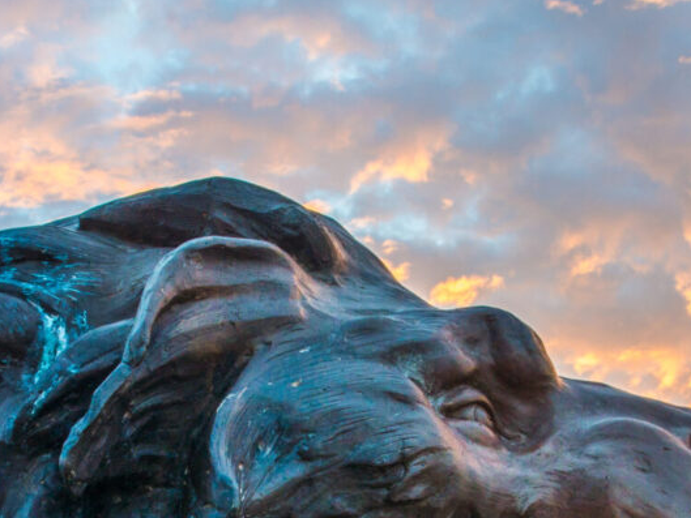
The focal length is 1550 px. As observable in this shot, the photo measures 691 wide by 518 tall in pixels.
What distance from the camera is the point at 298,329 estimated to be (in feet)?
9.11

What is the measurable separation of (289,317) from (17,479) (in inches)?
22.0

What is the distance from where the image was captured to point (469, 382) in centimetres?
285

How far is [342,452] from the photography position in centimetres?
256

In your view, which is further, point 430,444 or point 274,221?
point 274,221

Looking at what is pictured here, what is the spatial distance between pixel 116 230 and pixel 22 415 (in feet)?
2.40

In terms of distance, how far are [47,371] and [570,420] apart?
97cm

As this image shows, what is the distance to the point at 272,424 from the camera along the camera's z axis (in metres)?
2.57

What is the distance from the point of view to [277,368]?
2.67 meters

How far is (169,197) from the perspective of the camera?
332cm

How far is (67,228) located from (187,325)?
0.73 m

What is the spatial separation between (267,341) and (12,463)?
495 mm

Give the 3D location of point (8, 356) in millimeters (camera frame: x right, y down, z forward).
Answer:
(-632, 184, 2868)

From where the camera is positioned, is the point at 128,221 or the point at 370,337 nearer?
the point at 370,337

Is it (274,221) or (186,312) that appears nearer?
(186,312)

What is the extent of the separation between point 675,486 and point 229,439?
2.68ft

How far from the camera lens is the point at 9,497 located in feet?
8.56

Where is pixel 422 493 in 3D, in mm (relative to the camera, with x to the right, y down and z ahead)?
(129, 395, 2587)

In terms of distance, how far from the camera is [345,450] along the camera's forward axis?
256 cm

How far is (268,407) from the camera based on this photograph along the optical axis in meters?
2.59

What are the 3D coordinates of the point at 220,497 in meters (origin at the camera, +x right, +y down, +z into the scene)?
(-0.20, 0.39, 2.51)
